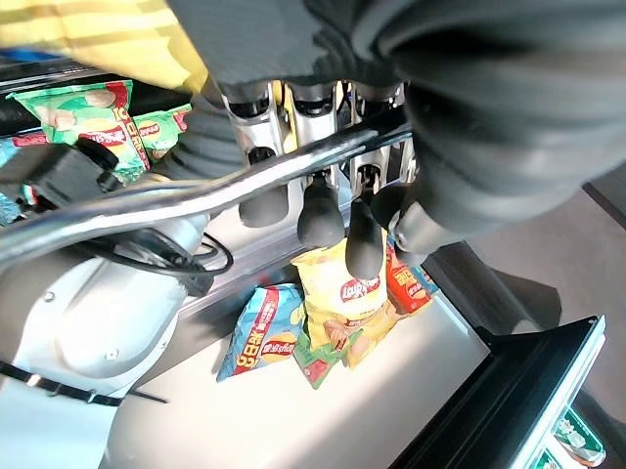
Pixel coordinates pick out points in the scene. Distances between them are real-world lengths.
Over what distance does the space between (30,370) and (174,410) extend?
0.508 metres

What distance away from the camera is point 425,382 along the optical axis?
2.173 ft

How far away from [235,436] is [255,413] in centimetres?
4.7

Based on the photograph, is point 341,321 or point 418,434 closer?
point 341,321

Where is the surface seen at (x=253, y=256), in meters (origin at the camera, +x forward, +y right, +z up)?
(0.408, -0.087, -0.007)

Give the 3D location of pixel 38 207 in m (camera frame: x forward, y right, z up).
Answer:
(0.126, -0.116, 0.018)

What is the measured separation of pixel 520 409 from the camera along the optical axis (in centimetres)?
47.8

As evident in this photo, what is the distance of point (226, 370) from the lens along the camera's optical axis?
52.6 centimetres

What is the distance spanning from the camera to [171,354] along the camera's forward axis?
497mm

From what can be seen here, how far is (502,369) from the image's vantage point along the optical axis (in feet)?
2.039

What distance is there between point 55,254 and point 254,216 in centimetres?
7.1

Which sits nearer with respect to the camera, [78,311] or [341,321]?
[78,311]

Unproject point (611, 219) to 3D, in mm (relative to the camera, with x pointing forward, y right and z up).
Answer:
(661, 638, 69)

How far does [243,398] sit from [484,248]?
71.3cm

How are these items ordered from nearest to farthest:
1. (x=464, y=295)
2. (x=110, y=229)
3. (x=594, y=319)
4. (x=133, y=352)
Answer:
(x=110, y=229) → (x=133, y=352) → (x=594, y=319) → (x=464, y=295)

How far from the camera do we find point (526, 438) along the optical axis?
42.1cm

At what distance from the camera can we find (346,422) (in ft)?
1.925

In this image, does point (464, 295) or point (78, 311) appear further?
point (464, 295)

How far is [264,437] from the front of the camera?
54.3cm

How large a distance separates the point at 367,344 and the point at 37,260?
576 mm

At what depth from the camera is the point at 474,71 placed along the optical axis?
47 mm

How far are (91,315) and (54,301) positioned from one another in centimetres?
1.3

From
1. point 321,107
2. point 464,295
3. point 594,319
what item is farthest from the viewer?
point 464,295
